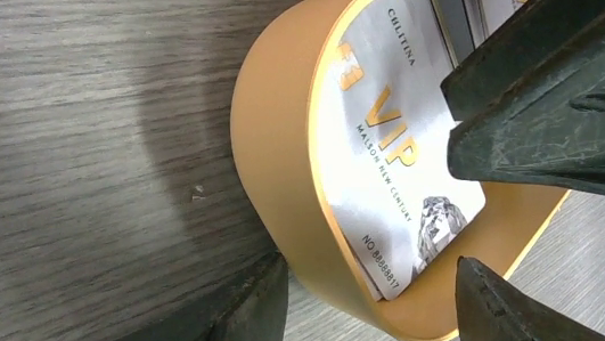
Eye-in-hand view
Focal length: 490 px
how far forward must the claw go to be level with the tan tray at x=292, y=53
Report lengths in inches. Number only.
0.5
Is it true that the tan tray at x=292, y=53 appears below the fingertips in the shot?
no
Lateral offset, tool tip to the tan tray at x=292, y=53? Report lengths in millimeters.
left by 17
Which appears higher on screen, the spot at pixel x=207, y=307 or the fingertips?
the fingertips
